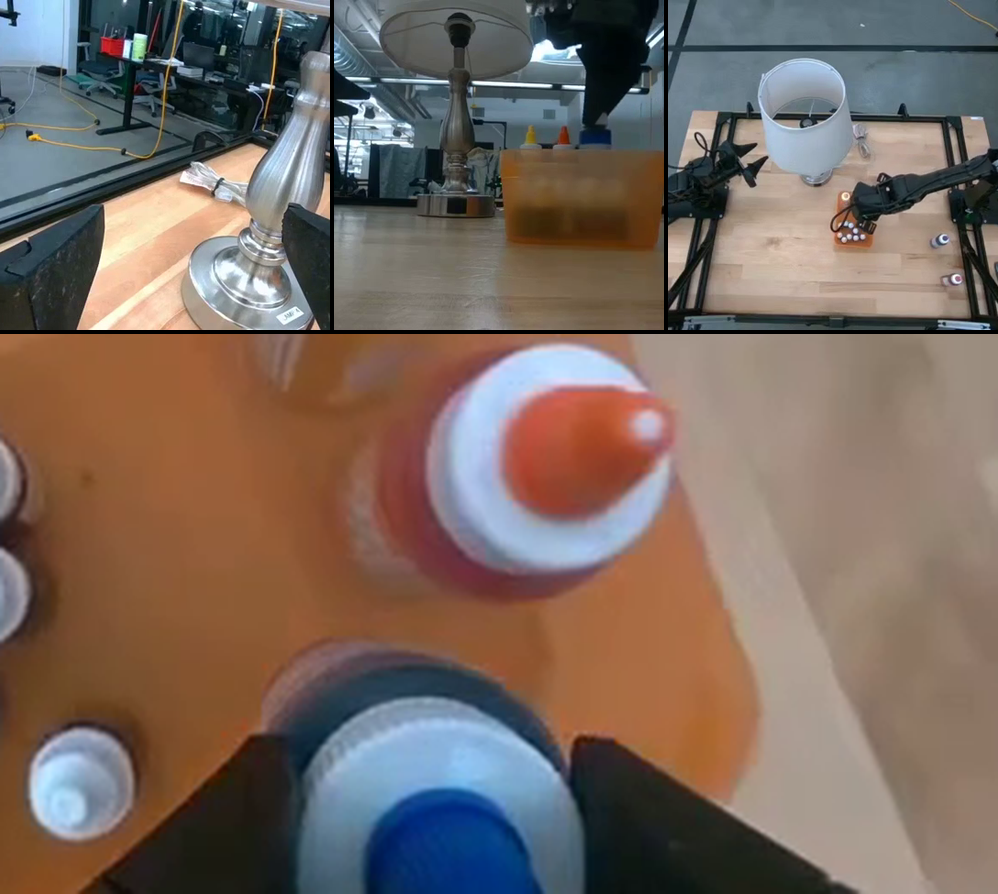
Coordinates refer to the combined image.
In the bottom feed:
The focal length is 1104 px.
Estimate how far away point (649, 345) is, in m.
0.230
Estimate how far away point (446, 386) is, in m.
0.138
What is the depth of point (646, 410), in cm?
10.7
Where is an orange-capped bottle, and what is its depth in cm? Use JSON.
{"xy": [541, 471], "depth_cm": 12.1}
